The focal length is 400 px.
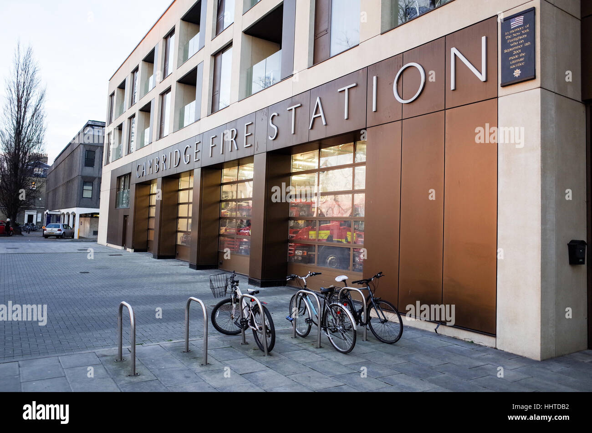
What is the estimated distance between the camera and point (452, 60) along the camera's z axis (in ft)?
22.9

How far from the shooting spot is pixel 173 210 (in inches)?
799

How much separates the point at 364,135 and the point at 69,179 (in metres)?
53.8

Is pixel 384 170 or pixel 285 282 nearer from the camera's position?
pixel 384 170

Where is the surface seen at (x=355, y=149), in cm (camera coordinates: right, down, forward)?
(150, -170, 1006)

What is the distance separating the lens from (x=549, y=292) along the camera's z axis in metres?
5.74

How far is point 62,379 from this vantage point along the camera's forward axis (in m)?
4.36

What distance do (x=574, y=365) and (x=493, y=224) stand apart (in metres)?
2.20

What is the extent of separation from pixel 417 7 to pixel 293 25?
4.36 metres

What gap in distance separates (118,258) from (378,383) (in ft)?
58.8

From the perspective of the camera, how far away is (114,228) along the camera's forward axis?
91.9ft

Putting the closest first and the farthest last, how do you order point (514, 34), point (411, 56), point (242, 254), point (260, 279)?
point (514, 34) → point (411, 56) → point (260, 279) → point (242, 254)

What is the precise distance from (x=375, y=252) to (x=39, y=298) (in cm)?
770

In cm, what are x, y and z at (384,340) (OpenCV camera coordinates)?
(141, 197, 633)

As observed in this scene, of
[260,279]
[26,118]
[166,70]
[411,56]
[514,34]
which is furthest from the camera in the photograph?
[26,118]

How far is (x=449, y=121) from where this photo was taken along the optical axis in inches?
275

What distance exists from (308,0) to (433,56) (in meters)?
5.12

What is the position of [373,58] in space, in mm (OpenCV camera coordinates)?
(1686, -3441, 8648)

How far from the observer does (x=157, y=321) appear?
24.6 feet

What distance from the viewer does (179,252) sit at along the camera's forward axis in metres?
19.8

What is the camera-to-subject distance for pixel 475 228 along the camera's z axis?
6473 mm

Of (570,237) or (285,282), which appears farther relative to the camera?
(285,282)

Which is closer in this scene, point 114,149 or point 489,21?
point 489,21
